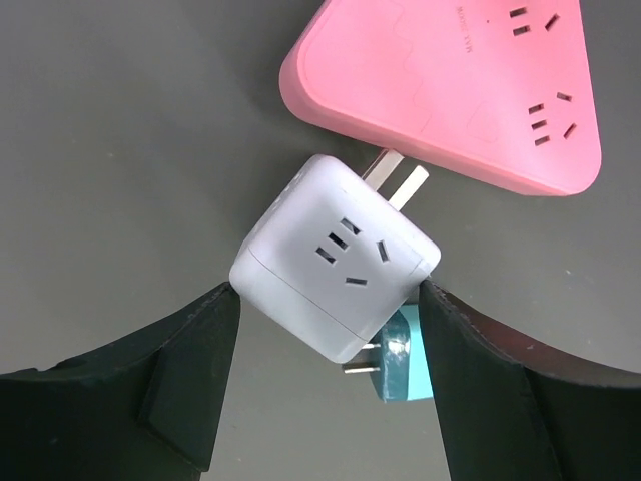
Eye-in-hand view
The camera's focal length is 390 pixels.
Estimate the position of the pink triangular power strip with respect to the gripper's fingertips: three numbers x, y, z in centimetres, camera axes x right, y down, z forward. 4.4, -7.3, -1.1
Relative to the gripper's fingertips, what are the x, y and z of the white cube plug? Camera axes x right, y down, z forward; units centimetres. 0.3, -1.1, -1.7
